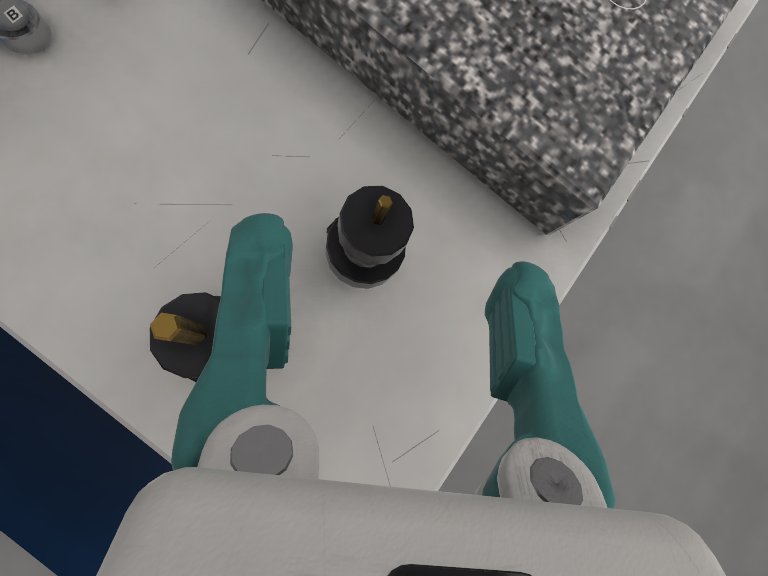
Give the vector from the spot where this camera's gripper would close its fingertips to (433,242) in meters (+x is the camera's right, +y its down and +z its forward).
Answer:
(0.034, -0.029, 0.178)

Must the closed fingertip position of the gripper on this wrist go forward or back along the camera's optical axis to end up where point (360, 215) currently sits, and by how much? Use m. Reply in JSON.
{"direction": "forward", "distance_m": 0.063}

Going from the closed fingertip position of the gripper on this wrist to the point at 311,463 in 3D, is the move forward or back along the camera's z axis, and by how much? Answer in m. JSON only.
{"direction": "back", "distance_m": 0.060}

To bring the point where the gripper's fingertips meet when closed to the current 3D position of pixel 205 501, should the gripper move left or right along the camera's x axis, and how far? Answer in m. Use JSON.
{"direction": "left", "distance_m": 0.022}

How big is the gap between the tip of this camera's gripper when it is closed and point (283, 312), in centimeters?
4.5

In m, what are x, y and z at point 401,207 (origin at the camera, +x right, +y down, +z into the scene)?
(0.008, -0.038, 0.190)

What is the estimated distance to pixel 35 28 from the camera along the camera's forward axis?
0.874 feet

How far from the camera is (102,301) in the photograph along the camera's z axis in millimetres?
254

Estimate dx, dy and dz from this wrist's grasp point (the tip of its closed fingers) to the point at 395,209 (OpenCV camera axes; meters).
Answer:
(0.002, -0.031, 0.066)

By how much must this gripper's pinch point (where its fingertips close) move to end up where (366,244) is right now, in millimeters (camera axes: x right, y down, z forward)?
(-11, -14, 61)

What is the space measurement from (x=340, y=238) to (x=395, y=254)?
2.8cm

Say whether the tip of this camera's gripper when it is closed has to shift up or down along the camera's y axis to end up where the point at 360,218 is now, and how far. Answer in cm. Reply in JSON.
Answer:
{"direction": "up", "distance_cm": 2.7}

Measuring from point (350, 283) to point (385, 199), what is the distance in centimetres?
7.4

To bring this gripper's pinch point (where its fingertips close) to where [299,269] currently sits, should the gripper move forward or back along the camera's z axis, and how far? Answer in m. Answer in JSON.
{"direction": "forward", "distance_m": 0.157}

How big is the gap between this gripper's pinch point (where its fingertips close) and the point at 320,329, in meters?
0.162

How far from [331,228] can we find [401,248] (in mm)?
53

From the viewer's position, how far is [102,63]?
28.3 cm

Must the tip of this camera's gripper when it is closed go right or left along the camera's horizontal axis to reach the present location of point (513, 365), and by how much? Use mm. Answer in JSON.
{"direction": "right", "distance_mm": 27}

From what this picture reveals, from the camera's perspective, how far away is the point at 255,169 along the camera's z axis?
28.8 centimetres

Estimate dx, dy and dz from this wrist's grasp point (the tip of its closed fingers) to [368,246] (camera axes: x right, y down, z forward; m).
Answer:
(-0.011, -0.013, 0.061)
